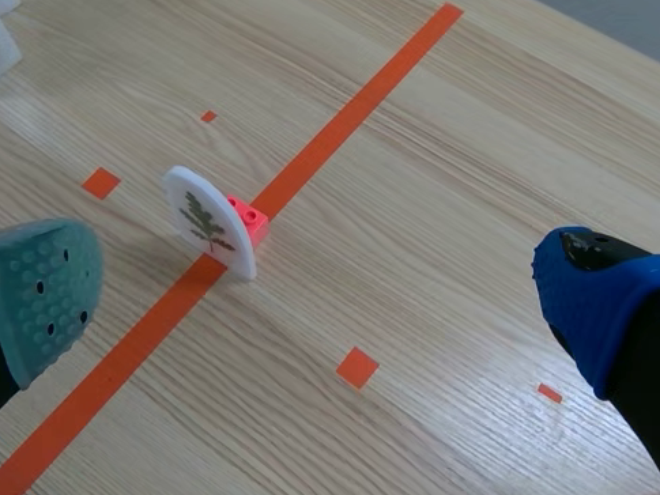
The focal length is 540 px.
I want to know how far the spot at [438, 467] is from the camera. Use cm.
30.1cm, roughly.
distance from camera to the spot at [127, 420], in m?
0.307m from the camera.
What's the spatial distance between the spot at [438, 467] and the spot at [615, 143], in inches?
I get 11.4in.
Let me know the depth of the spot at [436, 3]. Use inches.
18.7in from the camera.
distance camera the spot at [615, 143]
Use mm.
About 411mm.
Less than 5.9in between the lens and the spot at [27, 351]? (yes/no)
yes
